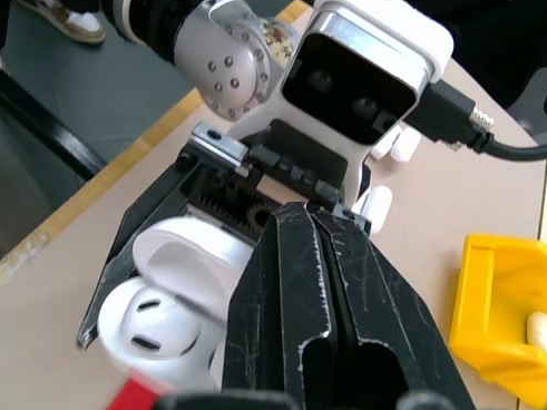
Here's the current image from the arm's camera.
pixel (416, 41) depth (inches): 5.2
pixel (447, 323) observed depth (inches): 14.9
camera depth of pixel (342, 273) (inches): 2.7
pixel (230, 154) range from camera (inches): 5.9
